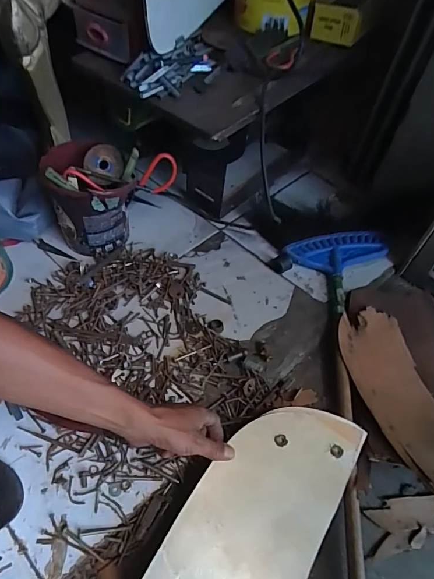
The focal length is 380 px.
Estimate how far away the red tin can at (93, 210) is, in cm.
70.6
